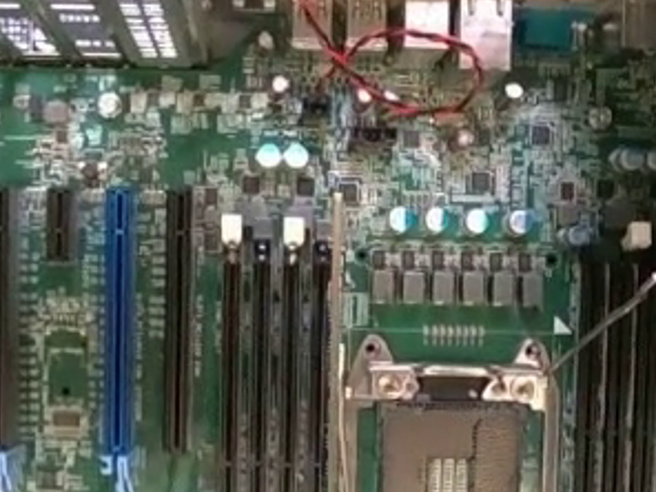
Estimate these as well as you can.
- Where in the image can you see a square silver CPU socket?
- [451, 466]
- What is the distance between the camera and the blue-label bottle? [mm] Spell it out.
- not in frame
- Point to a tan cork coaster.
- not in view
- Estimate the true distance between the point at [477, 242] and the point at [56, 249]. [mm] Spell it out.
- one hundred forty-four millimetres
